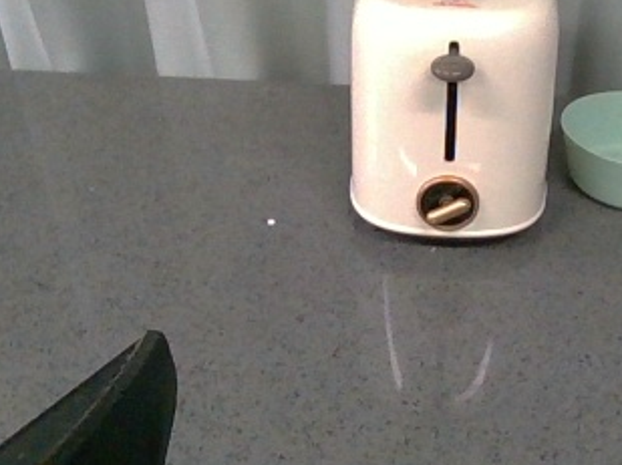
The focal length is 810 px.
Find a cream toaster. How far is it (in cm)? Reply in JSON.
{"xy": [449, 63], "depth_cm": 44.8}
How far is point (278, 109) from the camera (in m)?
0.728
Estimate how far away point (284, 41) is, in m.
0.777
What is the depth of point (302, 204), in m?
0.588
